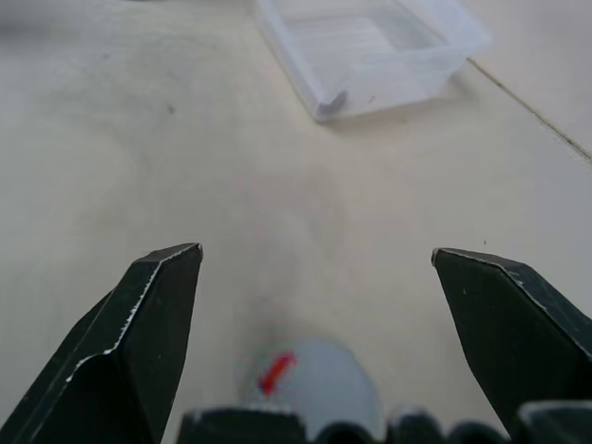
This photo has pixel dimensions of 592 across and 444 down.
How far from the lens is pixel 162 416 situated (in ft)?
0.233

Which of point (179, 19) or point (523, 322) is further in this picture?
point (179, 19)

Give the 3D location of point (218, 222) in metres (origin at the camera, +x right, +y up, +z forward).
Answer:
(-0.036, 0.000, 0.173)

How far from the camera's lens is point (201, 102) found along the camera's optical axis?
207 millimetres

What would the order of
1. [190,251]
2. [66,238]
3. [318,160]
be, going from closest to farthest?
1. [190,251]
2. [66,238]
3. [318,160]

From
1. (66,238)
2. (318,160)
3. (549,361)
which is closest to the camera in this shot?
(549,361)

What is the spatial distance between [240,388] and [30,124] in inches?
6.20

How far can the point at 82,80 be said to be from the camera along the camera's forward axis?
0.641ft

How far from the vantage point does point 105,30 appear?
21.6 centimetres

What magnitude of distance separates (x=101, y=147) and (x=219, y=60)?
9.2cm

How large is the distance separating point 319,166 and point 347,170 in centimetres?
1.6

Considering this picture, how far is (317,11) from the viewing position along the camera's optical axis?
27.0 cm

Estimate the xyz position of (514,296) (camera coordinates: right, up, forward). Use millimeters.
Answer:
(41, -14, 71)

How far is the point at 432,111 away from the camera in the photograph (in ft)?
0.813

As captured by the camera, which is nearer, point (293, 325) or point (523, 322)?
point (523, 322)

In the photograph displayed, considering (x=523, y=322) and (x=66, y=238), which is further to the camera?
(x=66, y=238)

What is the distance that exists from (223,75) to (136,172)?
0.084 metres

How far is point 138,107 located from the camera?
195 mm

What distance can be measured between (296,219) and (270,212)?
0.042 ft

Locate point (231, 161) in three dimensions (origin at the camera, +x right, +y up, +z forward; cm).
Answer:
(-3.3, 3.1, 19.2)

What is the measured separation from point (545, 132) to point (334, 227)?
18.9cm

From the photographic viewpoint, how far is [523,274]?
0.241 ft

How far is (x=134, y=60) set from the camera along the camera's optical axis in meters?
0.210
